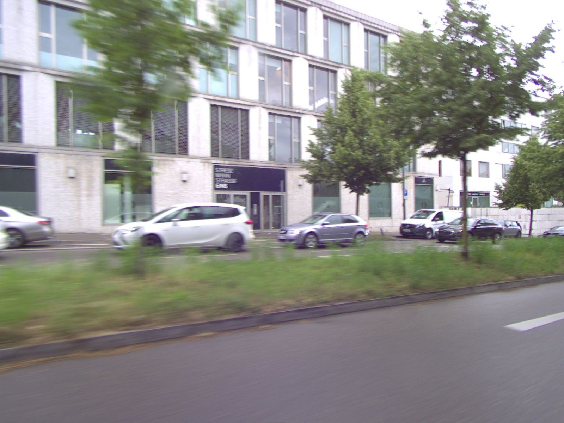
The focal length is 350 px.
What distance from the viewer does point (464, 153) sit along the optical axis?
973 cm

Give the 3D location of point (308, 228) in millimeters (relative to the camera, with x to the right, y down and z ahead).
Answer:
(1035, 639, 13756)

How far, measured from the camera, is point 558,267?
948 centimetres

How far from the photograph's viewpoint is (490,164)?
4642 cm

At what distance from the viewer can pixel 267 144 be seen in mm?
24405

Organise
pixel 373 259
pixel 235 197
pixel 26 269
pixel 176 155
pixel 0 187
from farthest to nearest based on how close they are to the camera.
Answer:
pixel 235 197 → pixel 176 155 → pixel 0 187 → pixel 373 259 → pixel 26 269

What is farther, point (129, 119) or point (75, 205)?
point (75, 205)

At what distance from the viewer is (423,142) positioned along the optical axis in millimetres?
10635

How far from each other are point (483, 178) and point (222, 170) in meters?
38.1

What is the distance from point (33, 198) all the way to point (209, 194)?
9243 mm

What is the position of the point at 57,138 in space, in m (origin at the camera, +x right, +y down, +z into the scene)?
(-11.91, -3.75, 18.30)

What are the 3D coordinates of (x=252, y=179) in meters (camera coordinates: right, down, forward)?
(-1.98, -2.08, 23.58)

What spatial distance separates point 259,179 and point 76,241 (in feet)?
42.4

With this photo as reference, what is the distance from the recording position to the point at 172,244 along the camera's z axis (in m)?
10.9

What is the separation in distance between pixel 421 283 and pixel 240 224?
6799mm

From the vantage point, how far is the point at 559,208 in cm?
4564

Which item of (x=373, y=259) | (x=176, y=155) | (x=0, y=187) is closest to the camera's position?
(x=373, y=259)

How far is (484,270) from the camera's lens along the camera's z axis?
8.19 m

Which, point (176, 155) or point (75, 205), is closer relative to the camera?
point (75, 205)

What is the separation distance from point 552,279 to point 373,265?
17.1 ft

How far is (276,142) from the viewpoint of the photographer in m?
28.4

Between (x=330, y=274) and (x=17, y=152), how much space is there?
1823cm

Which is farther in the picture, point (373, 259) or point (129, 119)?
point (373, 259)
